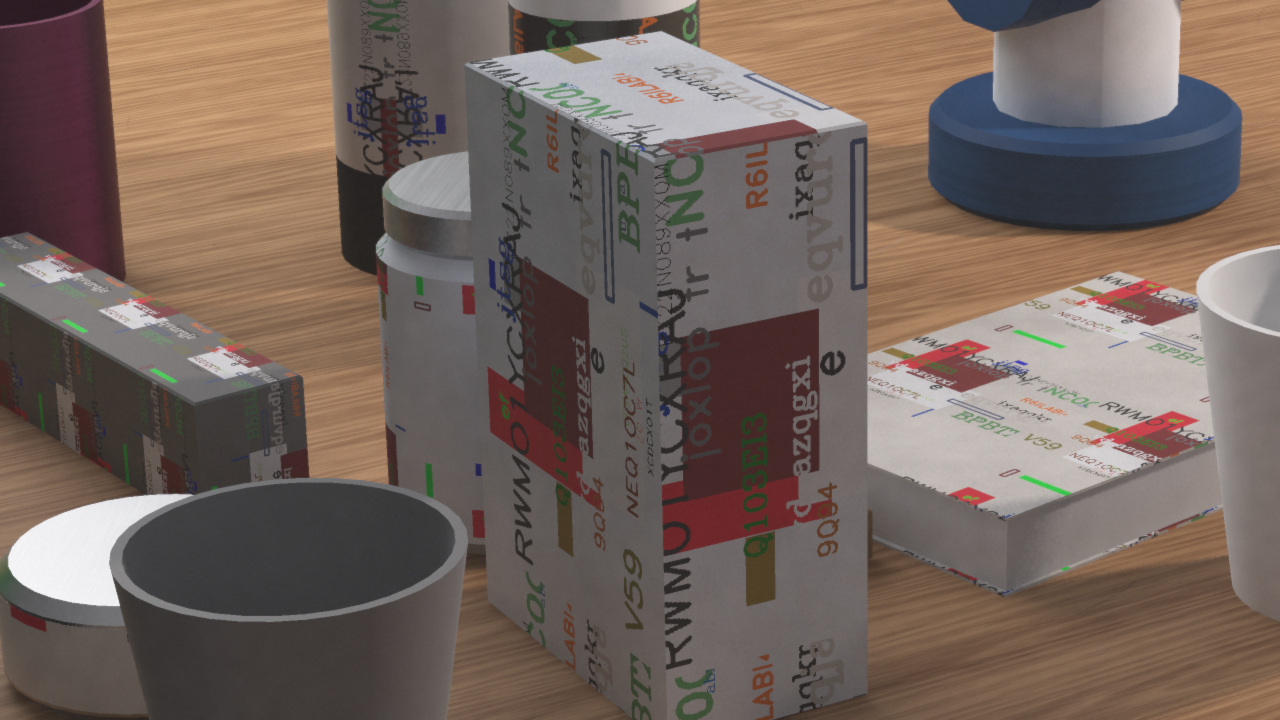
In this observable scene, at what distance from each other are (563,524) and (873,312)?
0.310 metres

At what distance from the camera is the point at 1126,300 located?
3.648 ft

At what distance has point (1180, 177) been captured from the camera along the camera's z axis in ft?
4.128

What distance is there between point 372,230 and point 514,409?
0.329 metres

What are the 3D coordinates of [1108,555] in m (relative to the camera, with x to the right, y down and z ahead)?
(0.139, 0.058, 0.975)

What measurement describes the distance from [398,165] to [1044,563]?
35.1 cm

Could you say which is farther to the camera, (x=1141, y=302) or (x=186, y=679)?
(x=1141, y=302)

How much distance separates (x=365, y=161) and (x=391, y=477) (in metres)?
0.249

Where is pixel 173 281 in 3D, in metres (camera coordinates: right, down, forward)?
(-0.175, -0.029, 1.232)

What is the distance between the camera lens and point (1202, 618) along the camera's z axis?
3.059 ft

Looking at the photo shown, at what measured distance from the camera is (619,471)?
0.858m

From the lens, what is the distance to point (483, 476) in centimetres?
93.9

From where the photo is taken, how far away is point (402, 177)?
38.59 inches

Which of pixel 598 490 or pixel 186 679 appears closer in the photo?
pixel 186 679

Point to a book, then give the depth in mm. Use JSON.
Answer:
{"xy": [1043, 434], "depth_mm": 1000}

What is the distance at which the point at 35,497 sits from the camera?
103.7cm

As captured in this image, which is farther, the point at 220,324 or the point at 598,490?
the point at 220,324

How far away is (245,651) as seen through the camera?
2.458 ft
